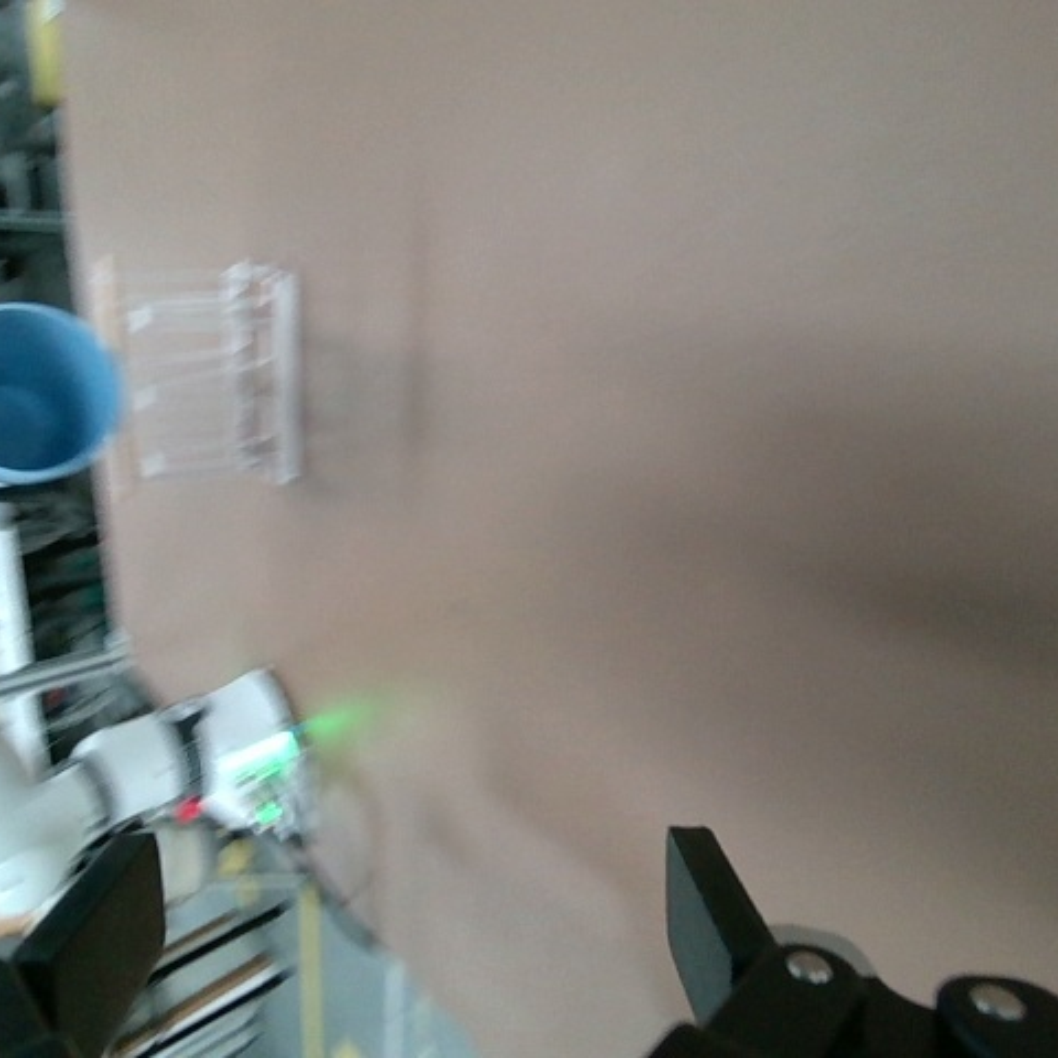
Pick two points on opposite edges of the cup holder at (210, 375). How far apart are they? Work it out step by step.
Actual span ≈ 27.2 cm
Opposite edges: (195, 271), (201, 474)
Span in the image = sqrt((201 - 195)^2 + (474 - 271)^2) = 203 px
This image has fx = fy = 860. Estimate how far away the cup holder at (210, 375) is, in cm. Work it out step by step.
Distance = focal length * actual span / span in the image = 860 * 27.2 / 203 = 115.2 cm
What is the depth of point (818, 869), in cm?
55.2
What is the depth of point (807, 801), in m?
0.550
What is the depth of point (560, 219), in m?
0.624
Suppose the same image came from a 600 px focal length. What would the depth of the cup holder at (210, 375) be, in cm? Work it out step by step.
Distance = focal length * actual span / span in the image = 600 * 27.2 / 203 = 80.4 cm
